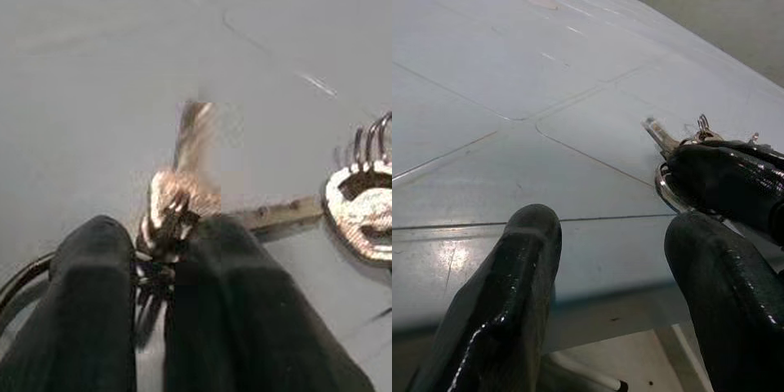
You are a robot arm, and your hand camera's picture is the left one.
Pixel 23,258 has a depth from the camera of 10.6 cm.
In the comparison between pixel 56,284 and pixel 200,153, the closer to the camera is pixel 56,284.
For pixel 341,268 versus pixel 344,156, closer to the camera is pixel 341,268.
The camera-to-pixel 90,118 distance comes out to 13.6 cm.
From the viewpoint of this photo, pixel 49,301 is 7.4 cm away.
